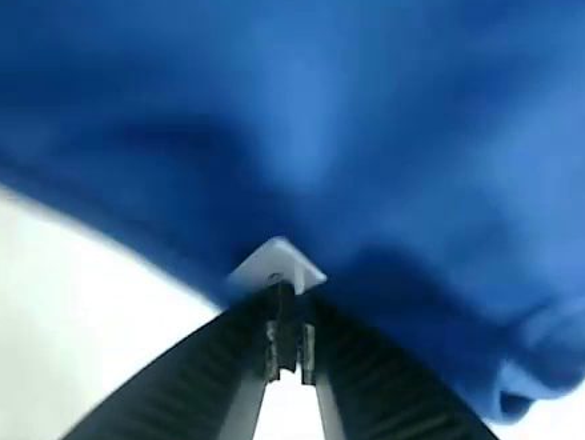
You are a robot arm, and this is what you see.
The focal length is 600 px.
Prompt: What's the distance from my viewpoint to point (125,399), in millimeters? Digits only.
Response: 98

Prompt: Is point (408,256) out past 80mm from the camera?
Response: Yep.

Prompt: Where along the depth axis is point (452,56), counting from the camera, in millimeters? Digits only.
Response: 121

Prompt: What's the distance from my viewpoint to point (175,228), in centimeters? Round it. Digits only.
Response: 15

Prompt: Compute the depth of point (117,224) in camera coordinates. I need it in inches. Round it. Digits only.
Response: 6

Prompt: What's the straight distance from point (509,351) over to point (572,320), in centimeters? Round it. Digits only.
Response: 2

